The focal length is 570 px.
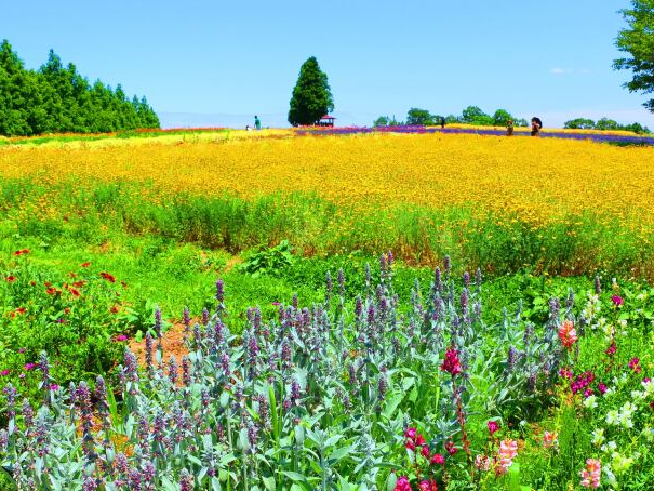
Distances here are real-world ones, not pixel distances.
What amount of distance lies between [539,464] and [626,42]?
104 feet

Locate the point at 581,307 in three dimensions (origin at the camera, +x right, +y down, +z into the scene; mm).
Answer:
(2213, 541, 4991)

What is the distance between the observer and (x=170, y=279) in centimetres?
745

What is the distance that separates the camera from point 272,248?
831cm

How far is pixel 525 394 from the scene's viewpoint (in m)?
3.70

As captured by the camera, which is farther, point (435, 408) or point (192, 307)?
point (192, 307)

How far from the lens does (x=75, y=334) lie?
4.69 m

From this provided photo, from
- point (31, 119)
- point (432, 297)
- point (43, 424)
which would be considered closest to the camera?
point (43, 424)

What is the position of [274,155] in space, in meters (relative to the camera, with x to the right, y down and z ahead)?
(-1.52, -2.59, 16.41)

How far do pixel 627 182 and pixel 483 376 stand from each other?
9.66 m

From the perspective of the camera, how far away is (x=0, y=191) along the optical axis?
12.3m

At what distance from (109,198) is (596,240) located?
28.4ft

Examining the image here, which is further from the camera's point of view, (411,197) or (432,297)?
(411,197)

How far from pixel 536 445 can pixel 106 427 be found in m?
2.45

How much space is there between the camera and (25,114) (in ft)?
115

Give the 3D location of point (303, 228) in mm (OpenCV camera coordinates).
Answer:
(-372, -262, 8927)

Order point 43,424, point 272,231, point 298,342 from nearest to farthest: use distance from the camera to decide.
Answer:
point 43,424, point 298,342, point 272,231

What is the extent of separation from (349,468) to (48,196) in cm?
1087

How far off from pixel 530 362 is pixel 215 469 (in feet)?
7.04

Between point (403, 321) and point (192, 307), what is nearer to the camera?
point (403, 321)

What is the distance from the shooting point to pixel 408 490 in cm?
195

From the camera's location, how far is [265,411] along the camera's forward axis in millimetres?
2368

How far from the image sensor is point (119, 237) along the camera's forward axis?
996cm
